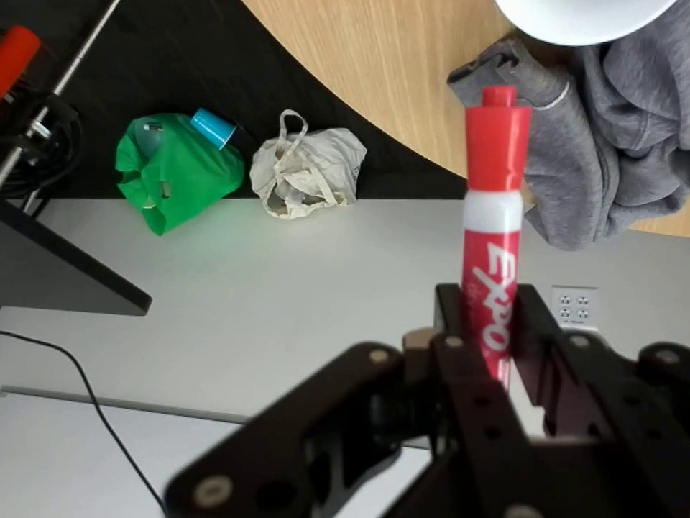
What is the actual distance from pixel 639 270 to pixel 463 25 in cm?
122.6

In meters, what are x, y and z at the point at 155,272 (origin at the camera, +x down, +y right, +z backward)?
(0.045, -0.635, -1.841)

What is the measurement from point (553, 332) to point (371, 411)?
0.05 meters

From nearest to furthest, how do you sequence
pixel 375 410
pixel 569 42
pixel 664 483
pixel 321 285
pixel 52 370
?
pixel 664 483 < pixel 375 410 < pixel 569 42 < pixel 321 285 < pixel 52 370

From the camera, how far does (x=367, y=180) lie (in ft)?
5.73

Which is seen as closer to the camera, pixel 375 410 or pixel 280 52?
pixel 375 410

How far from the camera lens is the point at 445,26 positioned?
14.70 inches

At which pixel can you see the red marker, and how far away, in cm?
(493, 231), 14.4 cm

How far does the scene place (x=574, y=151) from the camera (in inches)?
15.14

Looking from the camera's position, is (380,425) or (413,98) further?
(413,98)

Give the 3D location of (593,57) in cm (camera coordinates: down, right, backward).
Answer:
(-12.4, 15.3, -31.5)

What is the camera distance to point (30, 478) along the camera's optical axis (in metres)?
1.59

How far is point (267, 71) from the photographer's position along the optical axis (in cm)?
142.6

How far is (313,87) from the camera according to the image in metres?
1.45

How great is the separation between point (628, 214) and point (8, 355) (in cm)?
198.3

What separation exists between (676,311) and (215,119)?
4.534ft

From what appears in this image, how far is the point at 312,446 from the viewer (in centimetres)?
9.5

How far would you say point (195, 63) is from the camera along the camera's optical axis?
57.07 inches
